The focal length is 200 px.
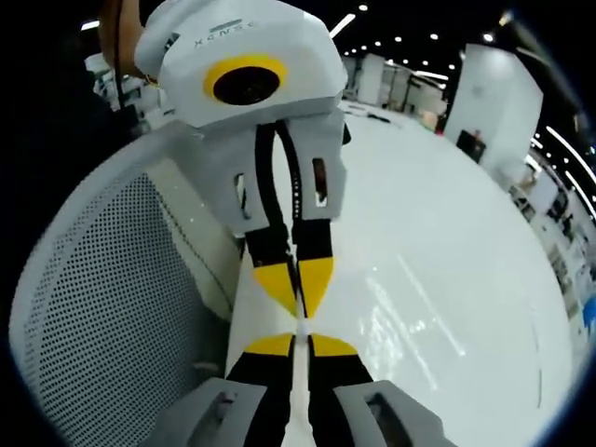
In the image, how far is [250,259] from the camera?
22.4 centimetres

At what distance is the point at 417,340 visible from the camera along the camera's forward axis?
16.7 centimetres

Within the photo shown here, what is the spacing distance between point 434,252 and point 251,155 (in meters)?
0.294

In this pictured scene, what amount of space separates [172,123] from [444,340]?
0.399 metres

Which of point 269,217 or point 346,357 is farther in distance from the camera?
point 269,217

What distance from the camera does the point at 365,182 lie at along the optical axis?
0.365m

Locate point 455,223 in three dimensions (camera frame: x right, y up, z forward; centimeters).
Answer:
(33.1, 3.1, 31.9)

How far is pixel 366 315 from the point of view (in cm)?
18.8

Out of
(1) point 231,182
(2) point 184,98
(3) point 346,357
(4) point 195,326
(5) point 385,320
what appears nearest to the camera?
(2) point 184,98

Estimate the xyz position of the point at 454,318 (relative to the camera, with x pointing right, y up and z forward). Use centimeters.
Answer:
(20.5, -10.6, 18.4)

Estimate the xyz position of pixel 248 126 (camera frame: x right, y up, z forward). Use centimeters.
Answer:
(-2.6, 5.8, 8.9)

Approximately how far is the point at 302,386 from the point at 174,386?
11.3 cm

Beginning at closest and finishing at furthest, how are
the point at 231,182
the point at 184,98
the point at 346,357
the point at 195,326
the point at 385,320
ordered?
the point at 184,98
the point at 346,357
the point at 231,182
the point at 195,326
the point at 385,320

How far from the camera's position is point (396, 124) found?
89.4cm

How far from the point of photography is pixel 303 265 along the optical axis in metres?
0.117

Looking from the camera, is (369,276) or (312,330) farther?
(369,276)

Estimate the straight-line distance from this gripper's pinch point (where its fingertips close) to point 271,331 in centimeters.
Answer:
6.5

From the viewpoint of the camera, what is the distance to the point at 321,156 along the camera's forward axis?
9.7cm

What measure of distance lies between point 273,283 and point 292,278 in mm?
13

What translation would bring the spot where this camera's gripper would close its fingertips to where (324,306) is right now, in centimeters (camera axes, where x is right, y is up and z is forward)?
(1.5, -1.6, 6.5)

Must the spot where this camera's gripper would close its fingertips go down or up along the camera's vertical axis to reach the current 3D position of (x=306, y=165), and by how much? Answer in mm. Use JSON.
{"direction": "up", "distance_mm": 93}

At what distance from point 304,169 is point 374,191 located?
289 mm

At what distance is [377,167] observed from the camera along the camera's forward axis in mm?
424

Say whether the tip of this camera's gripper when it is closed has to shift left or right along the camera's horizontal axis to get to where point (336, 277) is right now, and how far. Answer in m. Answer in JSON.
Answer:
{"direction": "right", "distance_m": 0.031}

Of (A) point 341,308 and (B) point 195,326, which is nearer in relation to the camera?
(B) point 195,326

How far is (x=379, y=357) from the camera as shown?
157mm

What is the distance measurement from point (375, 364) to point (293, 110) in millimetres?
211
